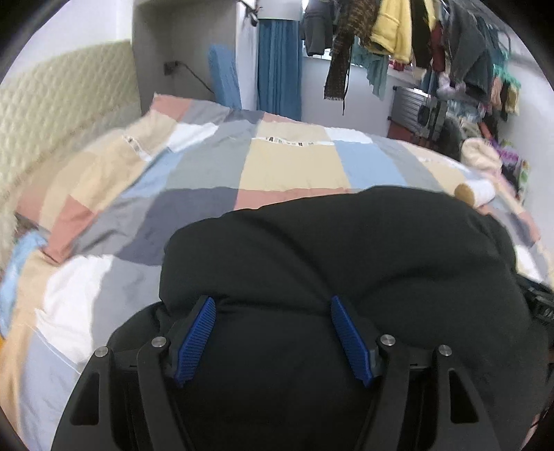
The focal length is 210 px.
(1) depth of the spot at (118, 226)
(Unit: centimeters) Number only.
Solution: 30.8
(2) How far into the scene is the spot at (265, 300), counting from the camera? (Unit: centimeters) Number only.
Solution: 11.1
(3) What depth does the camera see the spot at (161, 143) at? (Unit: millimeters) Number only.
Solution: 532
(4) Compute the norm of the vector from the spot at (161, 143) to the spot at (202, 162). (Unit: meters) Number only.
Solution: 0.215
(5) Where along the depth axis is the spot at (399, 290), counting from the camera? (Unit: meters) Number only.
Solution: 0.108
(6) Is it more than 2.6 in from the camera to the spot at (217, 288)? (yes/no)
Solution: yes
